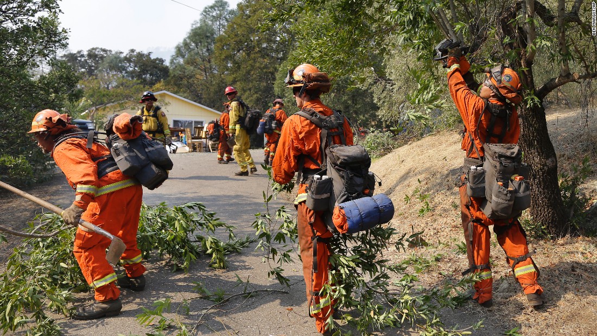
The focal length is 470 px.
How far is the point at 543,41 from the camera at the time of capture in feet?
14.5

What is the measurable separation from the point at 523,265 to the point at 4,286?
4598mm

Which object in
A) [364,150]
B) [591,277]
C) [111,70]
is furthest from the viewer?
[111,70]

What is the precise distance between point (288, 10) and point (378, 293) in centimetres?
420

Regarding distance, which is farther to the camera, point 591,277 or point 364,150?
point 591,277

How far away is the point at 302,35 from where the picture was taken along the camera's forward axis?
814cm

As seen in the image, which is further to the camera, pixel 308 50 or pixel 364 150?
pixel 308 50

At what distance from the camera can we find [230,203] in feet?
30.3

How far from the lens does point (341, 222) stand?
139 inches

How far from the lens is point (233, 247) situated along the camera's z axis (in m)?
6.08

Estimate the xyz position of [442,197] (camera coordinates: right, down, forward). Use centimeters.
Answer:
(231, 48, 750)

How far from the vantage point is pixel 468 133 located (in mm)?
4566

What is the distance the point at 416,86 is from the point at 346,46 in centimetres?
519

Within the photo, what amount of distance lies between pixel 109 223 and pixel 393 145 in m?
9.87

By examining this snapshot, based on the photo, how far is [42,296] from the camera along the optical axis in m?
4.10

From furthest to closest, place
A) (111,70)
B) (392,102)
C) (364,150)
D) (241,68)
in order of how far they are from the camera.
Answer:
1. (111,70)
2. (241,68)
3. (392,102)
4. (364,150)

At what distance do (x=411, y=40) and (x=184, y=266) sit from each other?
3.55m

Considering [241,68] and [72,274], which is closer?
[72,274]

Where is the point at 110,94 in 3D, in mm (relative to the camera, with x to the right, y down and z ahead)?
(-13021, -5111, 32438)

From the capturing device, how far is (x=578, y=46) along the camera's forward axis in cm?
679

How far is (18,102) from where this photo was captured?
997 cm

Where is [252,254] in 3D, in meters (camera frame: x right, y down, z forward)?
(-0.60, 1.13, 6.08)

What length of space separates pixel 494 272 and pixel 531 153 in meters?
1.55
